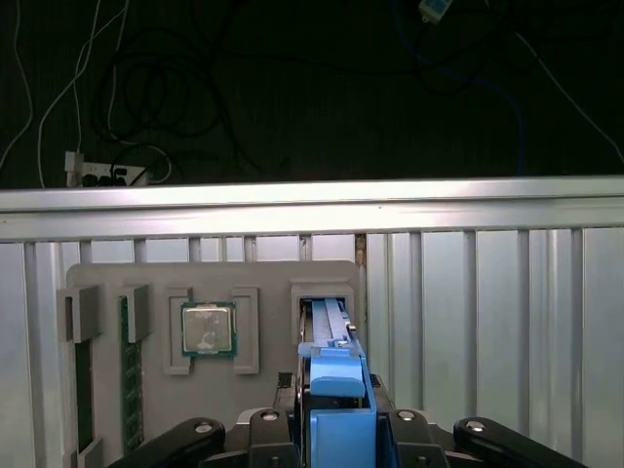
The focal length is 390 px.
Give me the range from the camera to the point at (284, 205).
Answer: about 279 millimetres
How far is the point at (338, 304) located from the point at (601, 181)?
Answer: about 215 millimetres
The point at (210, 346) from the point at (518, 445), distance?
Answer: about 205 millimetres
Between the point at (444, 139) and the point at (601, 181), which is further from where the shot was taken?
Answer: the point at (444, 139)
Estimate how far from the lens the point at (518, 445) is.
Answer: about 97 millimetres
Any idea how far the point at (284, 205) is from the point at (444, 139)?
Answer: about 967 millimetres
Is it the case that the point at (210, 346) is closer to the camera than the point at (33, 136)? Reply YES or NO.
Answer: YES
